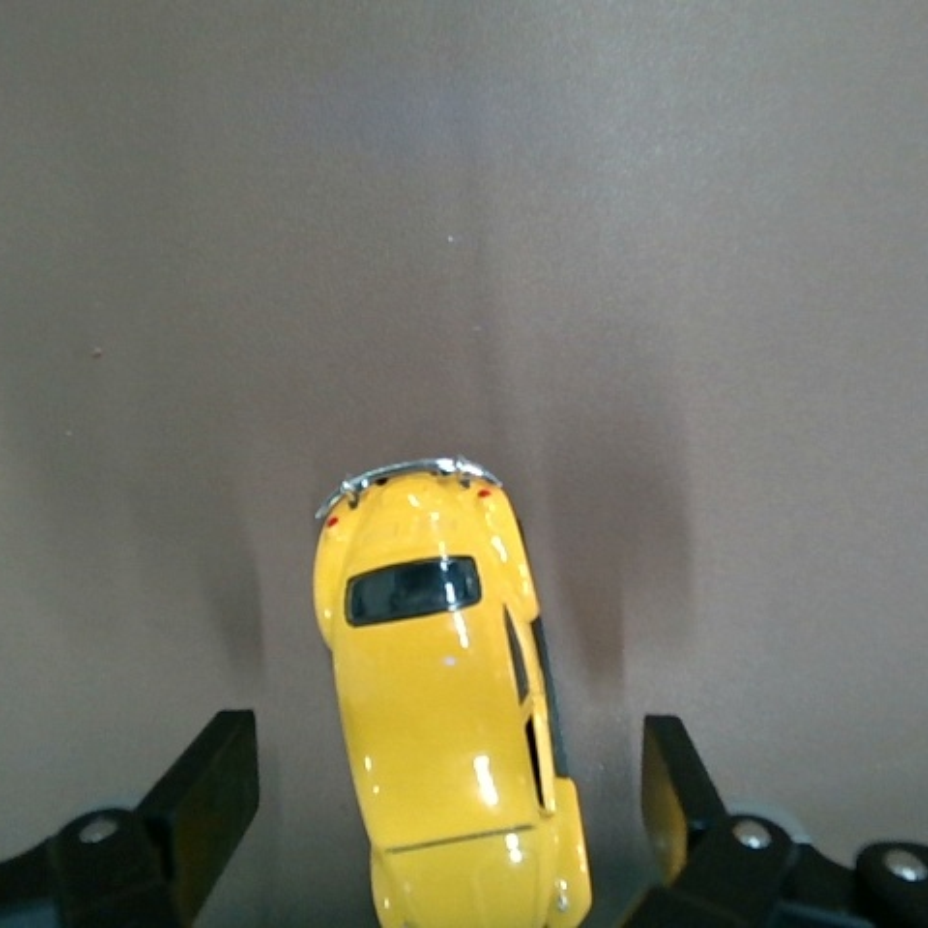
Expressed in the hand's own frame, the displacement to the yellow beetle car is 0.006 m to the left, 0.039 m up and 0.012 m back.
